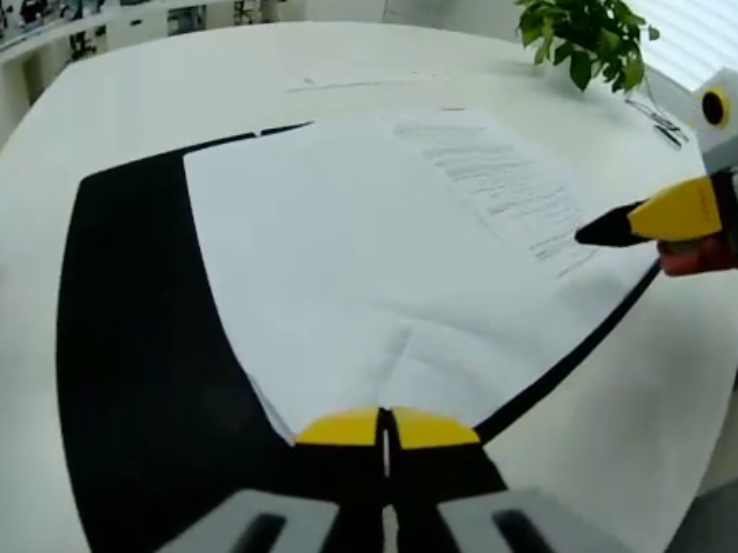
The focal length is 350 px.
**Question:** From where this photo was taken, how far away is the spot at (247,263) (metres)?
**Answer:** 0.203 m

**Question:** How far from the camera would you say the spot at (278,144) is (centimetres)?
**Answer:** 29.6 cm

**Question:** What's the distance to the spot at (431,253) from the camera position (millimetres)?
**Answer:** 222 mm

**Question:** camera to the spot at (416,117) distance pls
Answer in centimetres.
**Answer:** 36.5 cm

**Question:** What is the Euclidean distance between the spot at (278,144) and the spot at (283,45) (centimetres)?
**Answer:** 45.5 cm

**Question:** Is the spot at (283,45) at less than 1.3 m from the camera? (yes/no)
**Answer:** yes

